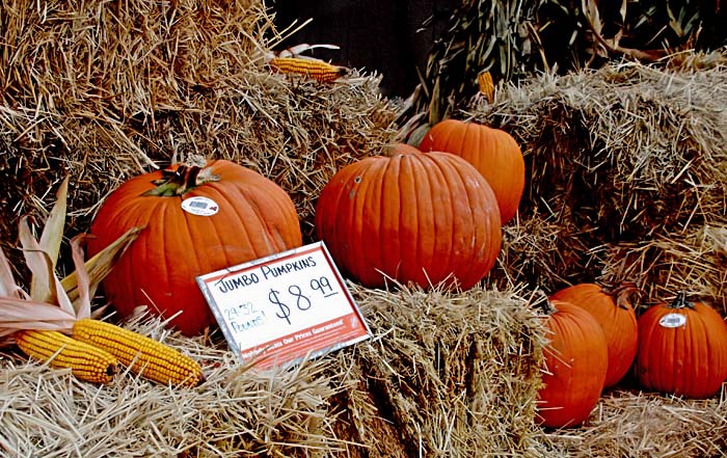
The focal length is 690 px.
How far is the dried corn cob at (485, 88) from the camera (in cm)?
336.7
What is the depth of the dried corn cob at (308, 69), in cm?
232.6
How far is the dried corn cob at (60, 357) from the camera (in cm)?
128.5
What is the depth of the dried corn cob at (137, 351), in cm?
130.2
